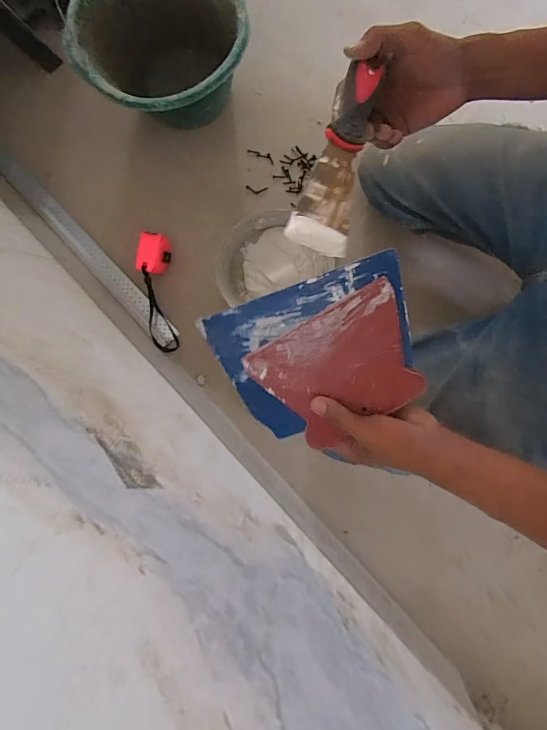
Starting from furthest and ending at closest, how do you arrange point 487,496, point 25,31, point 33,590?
point 25,31, point 487,496, point 33,590

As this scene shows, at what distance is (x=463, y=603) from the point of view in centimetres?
73.4

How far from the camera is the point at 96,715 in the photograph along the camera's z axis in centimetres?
22.7

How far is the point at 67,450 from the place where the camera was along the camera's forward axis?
0.337 metres

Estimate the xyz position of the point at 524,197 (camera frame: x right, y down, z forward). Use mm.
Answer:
(309, -208, 435)

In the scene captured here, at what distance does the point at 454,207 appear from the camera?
1.675 feet

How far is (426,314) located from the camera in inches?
28.69

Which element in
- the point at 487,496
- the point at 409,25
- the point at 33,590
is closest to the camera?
the point at 33,590

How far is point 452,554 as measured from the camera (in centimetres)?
73.1

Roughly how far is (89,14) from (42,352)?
57.9 centimetres

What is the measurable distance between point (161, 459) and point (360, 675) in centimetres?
27.9

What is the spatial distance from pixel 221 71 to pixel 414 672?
2.706 feet

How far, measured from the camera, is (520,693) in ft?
2.423

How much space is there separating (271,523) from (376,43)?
53.3cm

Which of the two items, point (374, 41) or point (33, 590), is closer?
point (33, 590)

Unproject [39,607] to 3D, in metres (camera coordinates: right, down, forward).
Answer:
(-0.112, 0.109, 0.239)

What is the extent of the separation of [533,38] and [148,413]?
1.822 ft

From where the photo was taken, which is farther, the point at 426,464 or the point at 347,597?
the point at 347,597

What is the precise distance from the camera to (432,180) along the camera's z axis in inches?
19.95

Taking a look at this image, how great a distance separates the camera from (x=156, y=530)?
1.178 ft

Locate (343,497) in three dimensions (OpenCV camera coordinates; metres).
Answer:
(0.121, 0.199, 0.738)

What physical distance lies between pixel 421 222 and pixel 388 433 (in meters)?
0.336
